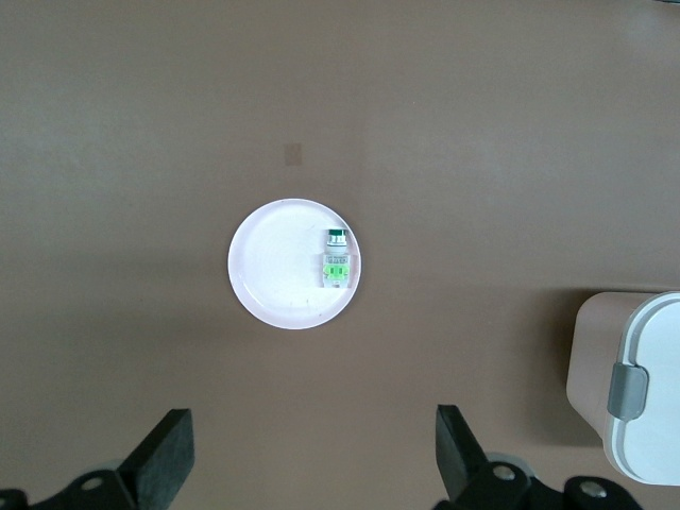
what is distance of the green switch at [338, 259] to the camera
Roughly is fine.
In camera coordinates, the green switch at [338, 259] has a depth of 22 inches.
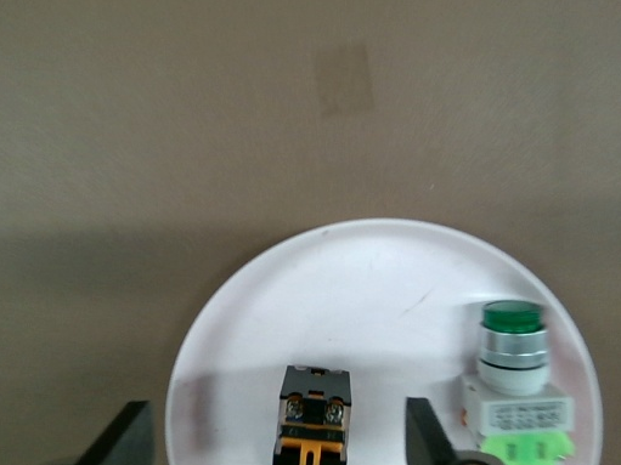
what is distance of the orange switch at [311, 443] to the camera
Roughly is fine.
In camera coordinates, the orange switch at [311, 443] has a depth of 7 inches.
